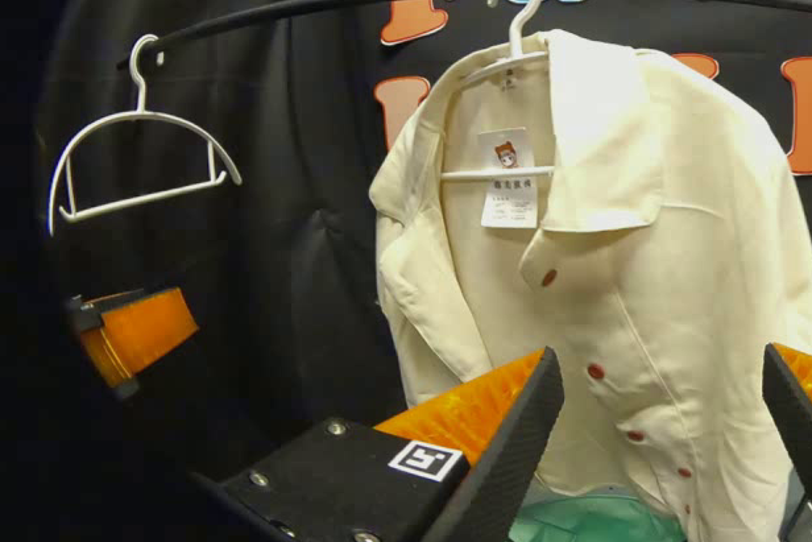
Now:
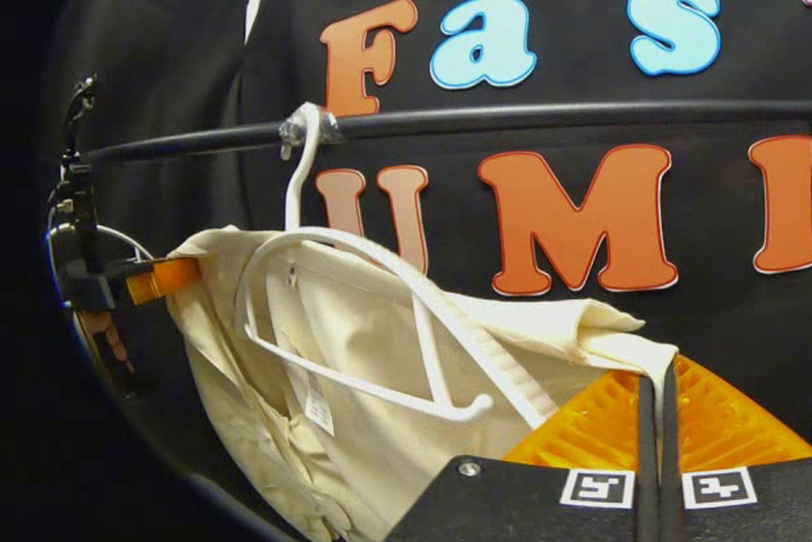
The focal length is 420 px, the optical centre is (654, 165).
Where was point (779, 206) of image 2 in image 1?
[805, 116]
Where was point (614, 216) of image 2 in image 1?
hidden
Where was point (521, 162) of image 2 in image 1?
hidden
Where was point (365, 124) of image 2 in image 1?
out of view
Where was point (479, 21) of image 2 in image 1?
out of view
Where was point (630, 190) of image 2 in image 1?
hidden
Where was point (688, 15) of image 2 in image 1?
out of view
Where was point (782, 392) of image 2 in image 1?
hidden
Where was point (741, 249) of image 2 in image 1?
hidden
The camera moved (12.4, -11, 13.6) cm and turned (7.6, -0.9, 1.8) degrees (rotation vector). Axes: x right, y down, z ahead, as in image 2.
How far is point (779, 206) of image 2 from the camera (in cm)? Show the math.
In image 1: (805, 116)
Lens distortion: too large to triangulate
Estimated depth ≈ 81.5 cm
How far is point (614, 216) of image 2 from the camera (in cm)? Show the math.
In image 1: hidden, so can't triangulate
Estimated depth ≈ 79.3 cm
